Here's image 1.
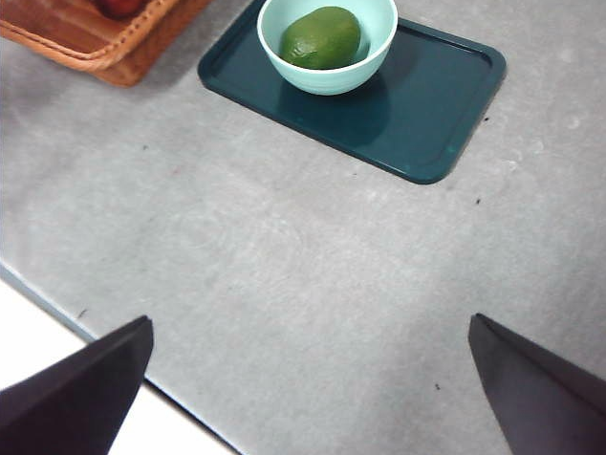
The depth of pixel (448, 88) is 395 millimeters.
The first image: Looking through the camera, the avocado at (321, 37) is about 367 millimeters away.
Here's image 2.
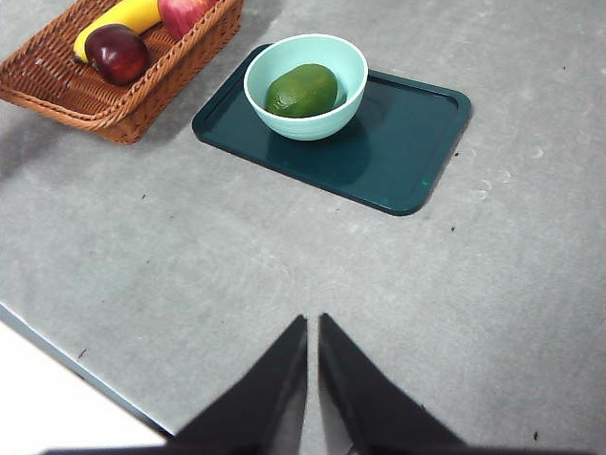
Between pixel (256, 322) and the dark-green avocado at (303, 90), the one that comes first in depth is pixel (256, 322).
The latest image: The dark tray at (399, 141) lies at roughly 428 millimeters from the camera.
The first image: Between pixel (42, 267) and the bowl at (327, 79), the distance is 282 millimeters.
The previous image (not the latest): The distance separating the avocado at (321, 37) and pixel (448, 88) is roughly 126 millimeters.
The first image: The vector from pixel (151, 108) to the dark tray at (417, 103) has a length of 254 millimeters.
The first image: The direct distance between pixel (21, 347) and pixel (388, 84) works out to 380 millimeters.
